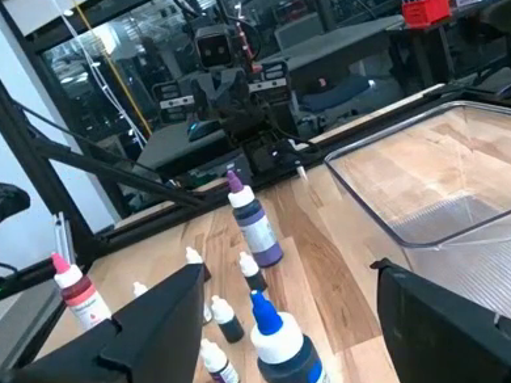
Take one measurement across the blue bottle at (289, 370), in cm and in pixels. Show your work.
Real span ~ 3.2 cm
Edges: (267, 382), (317, 357)
Span in the image = sqrt((317 - 267)**2 + (382 - 357)**2) = 56 px
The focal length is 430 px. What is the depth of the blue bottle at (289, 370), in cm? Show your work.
Depth = focal length * real span / span in the image = 430 * 3.2 / 56 = 24.6 cm
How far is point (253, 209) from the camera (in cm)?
47.3
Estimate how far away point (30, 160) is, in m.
0.704
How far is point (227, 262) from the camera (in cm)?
51.4
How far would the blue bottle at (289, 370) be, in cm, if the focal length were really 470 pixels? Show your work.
Depth = focal length * real span / span in the image = 470 * 3.2 / 56 = 26.9 cm
